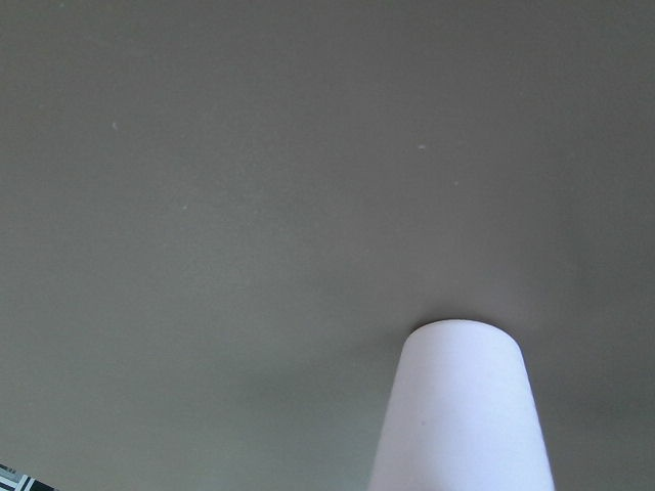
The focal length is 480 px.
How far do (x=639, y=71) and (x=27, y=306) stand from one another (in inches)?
13.27

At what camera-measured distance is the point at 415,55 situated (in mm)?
142

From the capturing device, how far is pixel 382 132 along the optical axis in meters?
0.163

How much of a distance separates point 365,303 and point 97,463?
0.497m

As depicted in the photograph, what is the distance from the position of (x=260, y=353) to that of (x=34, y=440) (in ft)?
1.352

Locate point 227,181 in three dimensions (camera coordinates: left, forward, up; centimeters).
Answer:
(4.1, 19.3, 2.7)

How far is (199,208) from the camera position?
0.207 metres

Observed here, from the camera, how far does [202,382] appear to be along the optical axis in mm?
337

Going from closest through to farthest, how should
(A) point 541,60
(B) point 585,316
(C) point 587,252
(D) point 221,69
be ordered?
(A) point 541,60, (D) point 221,69, (C) point 587,252, (B) point 585,316

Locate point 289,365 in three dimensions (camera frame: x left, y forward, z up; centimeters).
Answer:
(2.4, 29.7, -7.3)

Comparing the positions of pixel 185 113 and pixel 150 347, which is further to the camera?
pixel 150 347

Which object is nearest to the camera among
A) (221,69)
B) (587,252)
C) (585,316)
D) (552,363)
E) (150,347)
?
(221,69)

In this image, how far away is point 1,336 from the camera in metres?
0.343

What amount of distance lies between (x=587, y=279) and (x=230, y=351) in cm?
20.2

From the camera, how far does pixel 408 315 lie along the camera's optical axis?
23.7 cm

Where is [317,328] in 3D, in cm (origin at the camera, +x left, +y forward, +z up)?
(0.6, 26.0, -4.4)

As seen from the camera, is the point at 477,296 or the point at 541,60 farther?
the point at 477,296

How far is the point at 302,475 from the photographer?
17.83 inches

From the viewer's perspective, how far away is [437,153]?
0.541ft

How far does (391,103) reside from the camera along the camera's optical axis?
15.4 centimetres

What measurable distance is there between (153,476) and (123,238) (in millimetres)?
438

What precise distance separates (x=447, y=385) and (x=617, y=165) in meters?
0.105

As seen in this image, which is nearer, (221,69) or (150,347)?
(221,69)
